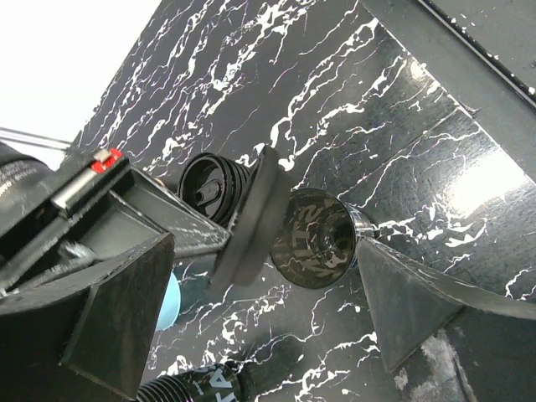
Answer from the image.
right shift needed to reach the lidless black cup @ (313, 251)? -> Yes
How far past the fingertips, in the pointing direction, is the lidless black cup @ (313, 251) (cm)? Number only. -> 11.4
